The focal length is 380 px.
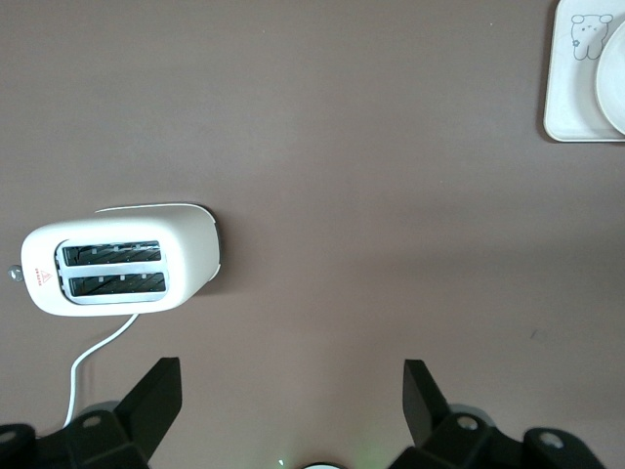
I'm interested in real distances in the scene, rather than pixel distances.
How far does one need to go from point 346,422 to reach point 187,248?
0.444 meters

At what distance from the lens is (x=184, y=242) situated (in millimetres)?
493

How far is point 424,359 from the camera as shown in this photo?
0.670 meters

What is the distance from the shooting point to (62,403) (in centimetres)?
69.9

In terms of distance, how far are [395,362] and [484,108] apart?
45.0 cm

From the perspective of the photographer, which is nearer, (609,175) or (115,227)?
(115,227)

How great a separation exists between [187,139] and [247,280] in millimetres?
252

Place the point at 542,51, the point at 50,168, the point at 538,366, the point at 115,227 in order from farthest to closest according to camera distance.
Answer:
1. the point at 538,366
2. the point at 50,168
3. the point at 542,51
4. the point at 115,227

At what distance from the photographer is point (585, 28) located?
1.853ft

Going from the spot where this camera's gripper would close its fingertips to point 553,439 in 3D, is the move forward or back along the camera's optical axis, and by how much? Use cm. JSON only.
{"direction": "back", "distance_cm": 6.9}

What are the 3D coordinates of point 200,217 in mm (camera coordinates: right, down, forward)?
(-177, -33, 583)

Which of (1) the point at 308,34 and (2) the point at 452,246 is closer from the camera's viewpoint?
(1) the point at 308,34

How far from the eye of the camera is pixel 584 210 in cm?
61.6

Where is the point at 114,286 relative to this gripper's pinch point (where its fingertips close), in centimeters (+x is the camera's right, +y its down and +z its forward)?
(-27.8, 0.7, 37.6)

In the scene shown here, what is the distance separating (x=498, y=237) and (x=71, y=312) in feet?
2.137

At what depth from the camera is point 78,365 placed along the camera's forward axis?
685mm

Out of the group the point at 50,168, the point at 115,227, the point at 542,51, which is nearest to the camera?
the point at 115,227

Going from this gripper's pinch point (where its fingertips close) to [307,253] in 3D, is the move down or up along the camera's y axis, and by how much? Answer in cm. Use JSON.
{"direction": "up", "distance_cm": 3.7}

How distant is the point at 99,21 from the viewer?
0.577 m

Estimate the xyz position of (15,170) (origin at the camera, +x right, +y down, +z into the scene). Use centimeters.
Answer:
(-49.8, -11.3, 62.2)

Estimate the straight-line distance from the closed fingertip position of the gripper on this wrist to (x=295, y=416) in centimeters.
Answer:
59.4

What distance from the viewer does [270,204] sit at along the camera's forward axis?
625 millimetres

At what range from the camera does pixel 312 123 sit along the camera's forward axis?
60.0cm

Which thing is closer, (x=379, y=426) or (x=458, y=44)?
(x=458, y=44)

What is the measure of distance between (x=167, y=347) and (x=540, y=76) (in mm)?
764

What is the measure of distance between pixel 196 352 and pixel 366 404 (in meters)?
0.322

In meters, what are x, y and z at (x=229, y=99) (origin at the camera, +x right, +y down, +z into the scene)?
(-0.135, -0.220, 0.595)
